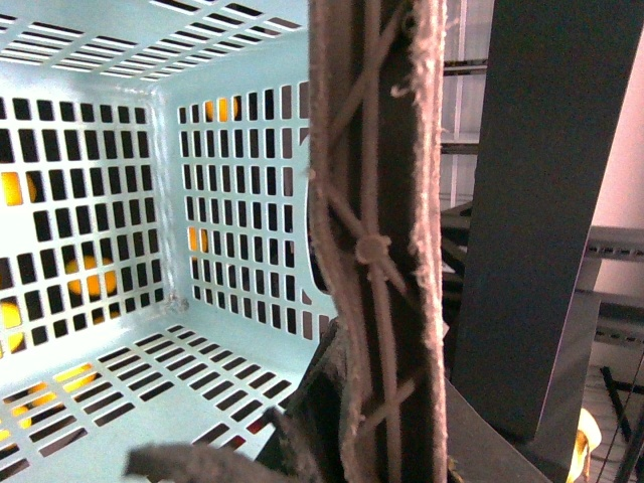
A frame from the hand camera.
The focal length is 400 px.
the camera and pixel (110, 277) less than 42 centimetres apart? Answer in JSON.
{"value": true}
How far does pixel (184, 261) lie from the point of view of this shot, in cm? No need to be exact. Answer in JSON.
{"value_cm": 36}
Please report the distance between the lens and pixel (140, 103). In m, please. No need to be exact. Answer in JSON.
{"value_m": 0.32}
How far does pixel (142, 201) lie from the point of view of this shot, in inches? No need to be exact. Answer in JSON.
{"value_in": 13}
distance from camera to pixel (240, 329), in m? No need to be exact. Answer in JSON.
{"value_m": 0.34}
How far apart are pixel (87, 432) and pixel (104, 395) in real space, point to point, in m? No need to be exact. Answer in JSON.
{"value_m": 0.03}
